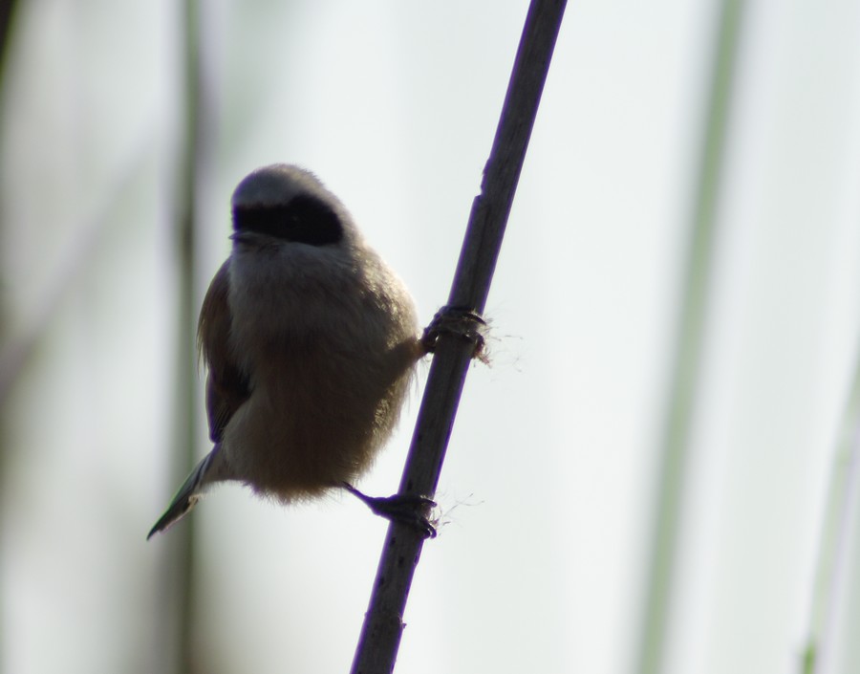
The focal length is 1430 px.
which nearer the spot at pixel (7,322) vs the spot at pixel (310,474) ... the spot at pixel (7,322)
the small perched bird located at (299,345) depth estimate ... 29.9 cm
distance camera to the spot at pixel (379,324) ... 29.9 cm
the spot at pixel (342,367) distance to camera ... 29.6 cm
